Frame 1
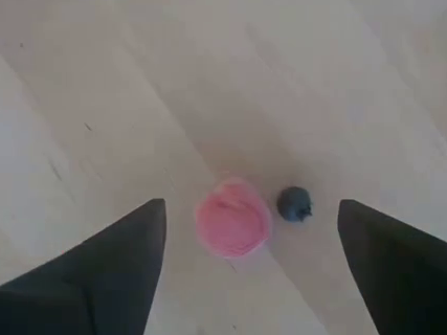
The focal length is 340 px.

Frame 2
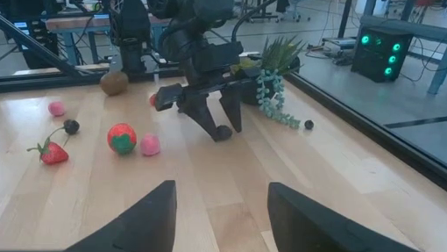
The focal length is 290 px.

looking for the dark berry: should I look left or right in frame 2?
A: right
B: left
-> B
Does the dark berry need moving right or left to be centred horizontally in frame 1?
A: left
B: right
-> A
